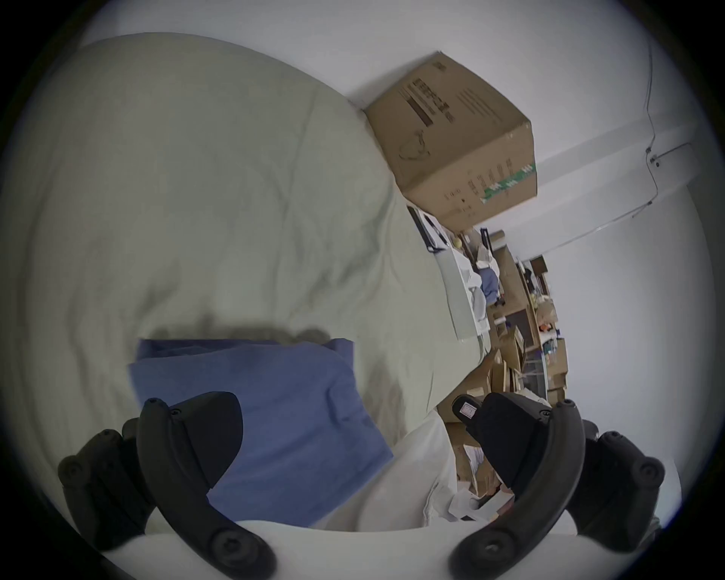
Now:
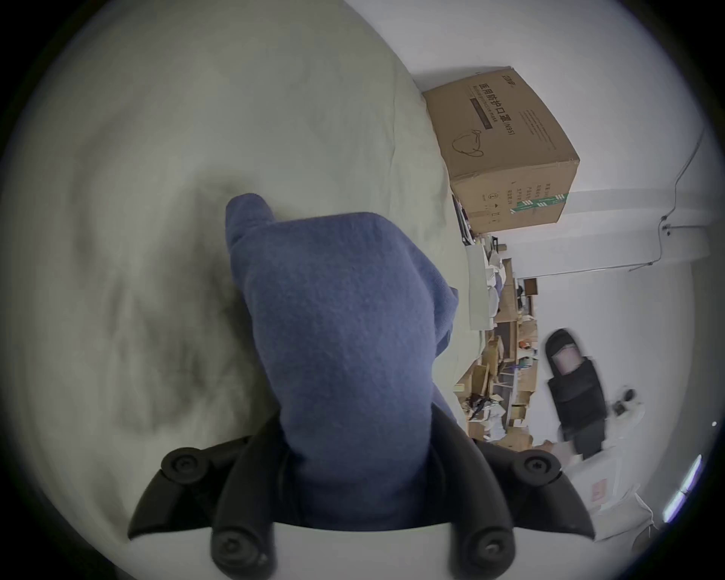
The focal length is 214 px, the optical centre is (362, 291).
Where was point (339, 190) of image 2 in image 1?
[213, 281]
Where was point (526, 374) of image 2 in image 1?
[554, 356]
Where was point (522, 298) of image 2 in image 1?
[532, 281]
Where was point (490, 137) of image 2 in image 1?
[433, 132]
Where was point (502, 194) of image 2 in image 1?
[464, 187]
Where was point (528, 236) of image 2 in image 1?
[522, 215]
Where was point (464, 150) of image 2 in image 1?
[411, 155]
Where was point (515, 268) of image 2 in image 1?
[516, 252]
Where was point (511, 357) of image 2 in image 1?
[535, 343]
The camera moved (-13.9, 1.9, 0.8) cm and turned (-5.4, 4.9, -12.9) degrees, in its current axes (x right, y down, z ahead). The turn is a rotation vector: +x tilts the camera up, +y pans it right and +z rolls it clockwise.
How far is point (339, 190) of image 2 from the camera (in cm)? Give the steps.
In image 1: (213, 281)
Lens distortion: too large to triangulate
Estimated depth ≈ 15.9 cm
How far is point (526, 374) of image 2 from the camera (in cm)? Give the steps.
In image 1: (554, 356)
Lens distortion: too large to triangulate
Estimated depth ≈ 203.9 cm
